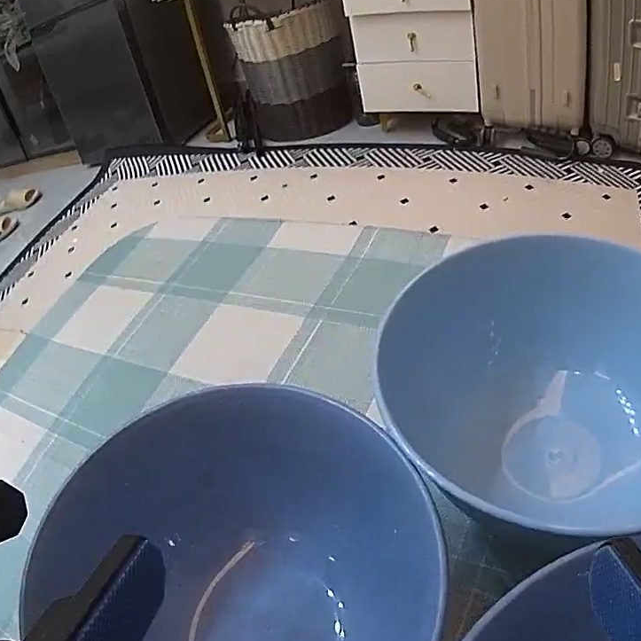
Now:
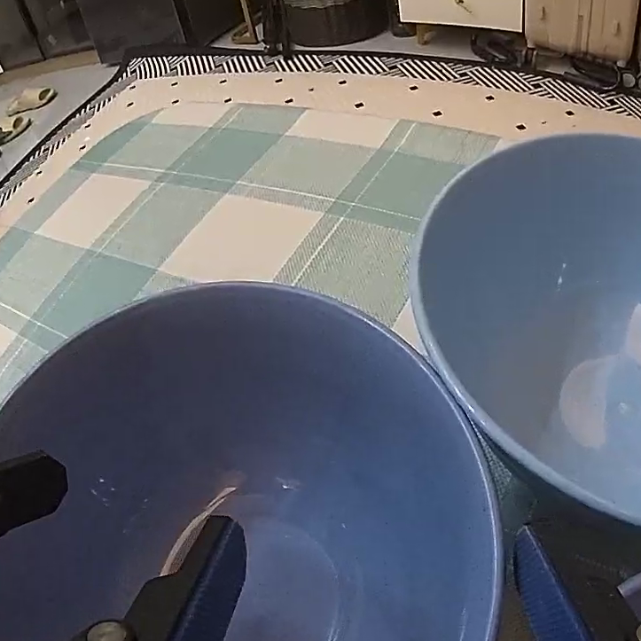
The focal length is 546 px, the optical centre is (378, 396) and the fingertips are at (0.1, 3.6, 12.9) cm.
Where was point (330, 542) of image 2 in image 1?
[328, 576]
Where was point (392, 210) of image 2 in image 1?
[361, 311]
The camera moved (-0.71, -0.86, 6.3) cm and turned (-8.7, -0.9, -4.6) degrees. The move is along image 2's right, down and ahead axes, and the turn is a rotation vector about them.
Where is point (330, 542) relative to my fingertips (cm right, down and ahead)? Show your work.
Same point in image 1: (328, 576)
Lens distortion: too large to triangulate
Depth ≈ 19.6 cm
Right of the camera ≈ -1.8 cm
Down from the camera ≈ 5.4 cm
From the fingertips = (right, down, depth) − fingertips = (-1.8, 5.4, 19.6) − (0.1, 3.6, 12.9) = (-1.9, 1.8, 6.7) cm
If I closed now, would that point be between the fingertips? no
